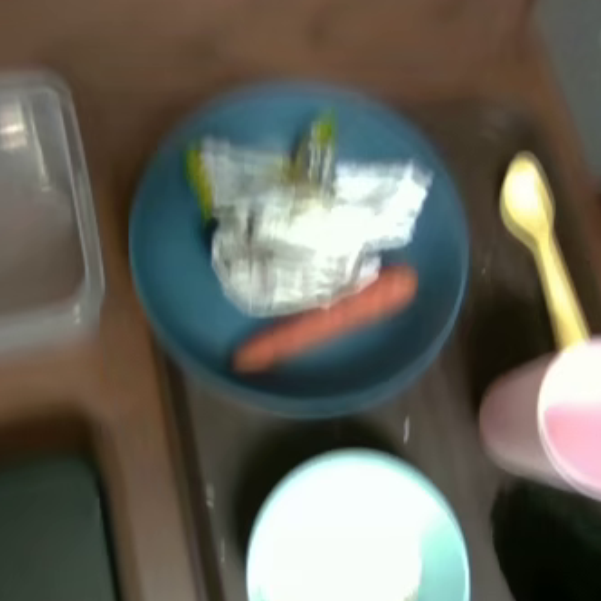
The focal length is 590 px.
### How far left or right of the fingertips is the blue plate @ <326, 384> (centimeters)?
right 6.2

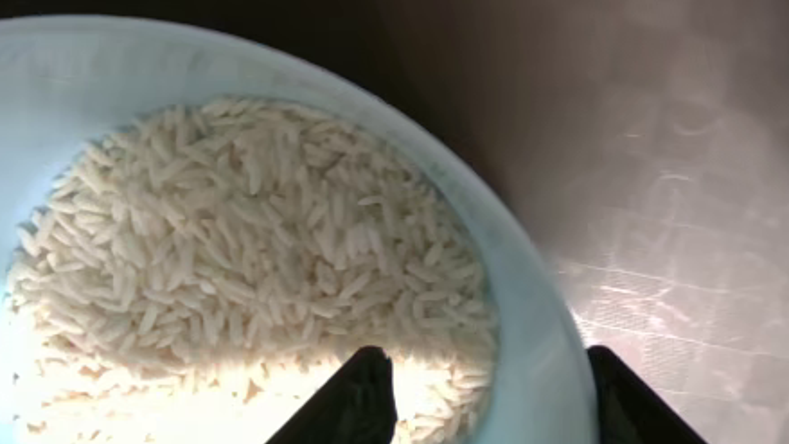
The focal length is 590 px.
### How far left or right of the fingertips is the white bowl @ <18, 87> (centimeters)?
left 6.9

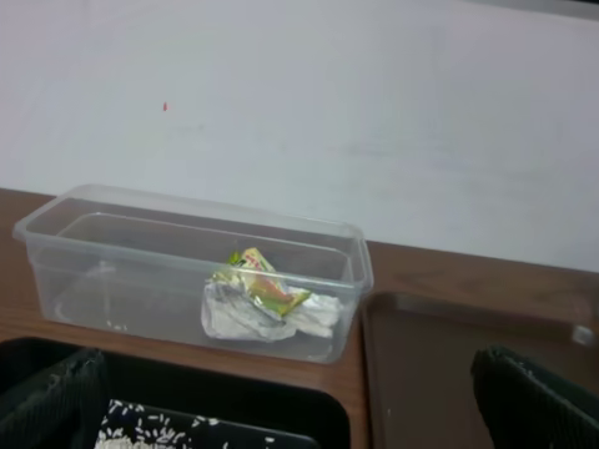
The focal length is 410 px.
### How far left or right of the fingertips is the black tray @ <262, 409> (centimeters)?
left 2.0

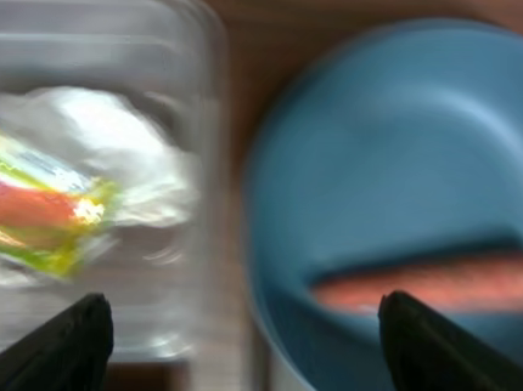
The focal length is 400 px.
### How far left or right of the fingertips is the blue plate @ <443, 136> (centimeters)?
right 11.9

